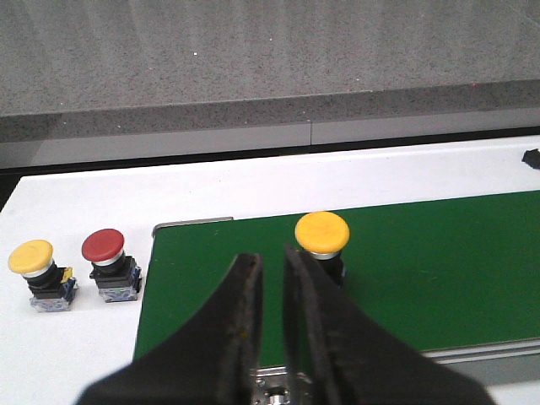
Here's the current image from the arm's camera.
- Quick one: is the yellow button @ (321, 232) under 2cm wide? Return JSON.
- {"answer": false}
